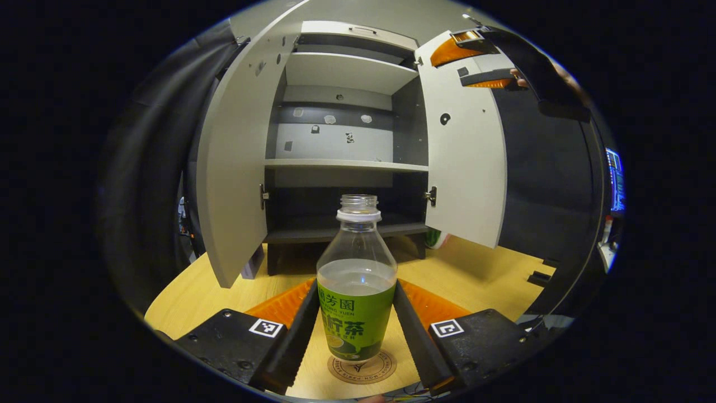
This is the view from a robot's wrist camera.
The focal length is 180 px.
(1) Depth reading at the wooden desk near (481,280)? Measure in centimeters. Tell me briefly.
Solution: Looks like 36.6 centimeters.
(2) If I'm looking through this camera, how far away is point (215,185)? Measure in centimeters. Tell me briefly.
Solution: 16.4 centimeters from the camera.
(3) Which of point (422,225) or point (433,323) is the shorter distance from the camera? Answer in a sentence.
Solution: Point (433,323) is the nearer one.
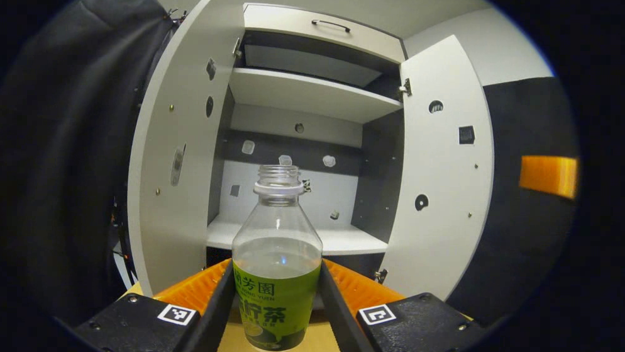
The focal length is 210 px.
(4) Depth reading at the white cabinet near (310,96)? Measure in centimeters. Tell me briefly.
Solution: Looks like 52.8 centimeters.
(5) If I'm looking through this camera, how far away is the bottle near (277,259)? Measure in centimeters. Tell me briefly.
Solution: 10.7 centimeters from the camera.
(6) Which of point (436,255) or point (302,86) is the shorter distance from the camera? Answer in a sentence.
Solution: Point (436,255) is the nearer one.
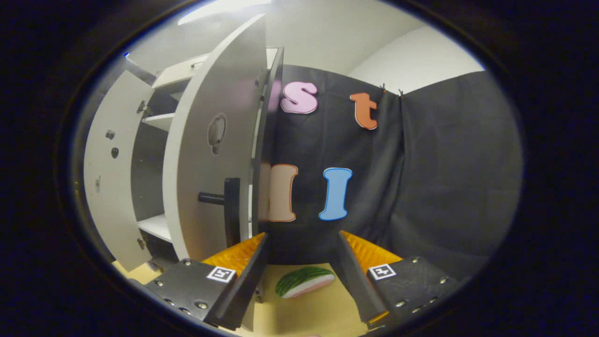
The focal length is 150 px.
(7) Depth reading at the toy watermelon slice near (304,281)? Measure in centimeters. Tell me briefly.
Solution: Looks like 47.2 centimeters.
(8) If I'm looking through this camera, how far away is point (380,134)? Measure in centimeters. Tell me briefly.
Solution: 78.7 centimeters from the camera.
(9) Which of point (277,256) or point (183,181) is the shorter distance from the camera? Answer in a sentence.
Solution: Point (183,181) is the nearer one.
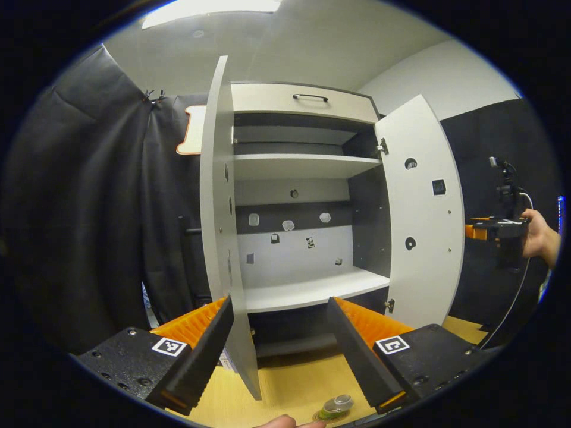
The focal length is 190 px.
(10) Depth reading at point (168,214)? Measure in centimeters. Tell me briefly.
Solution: Looks like 67.8 centimeters.
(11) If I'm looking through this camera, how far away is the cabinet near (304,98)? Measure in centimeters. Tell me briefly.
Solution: 48.2 centimeters from the camera.
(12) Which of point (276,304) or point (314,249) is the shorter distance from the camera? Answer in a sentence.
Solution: Point (276,304) is the nearer one.
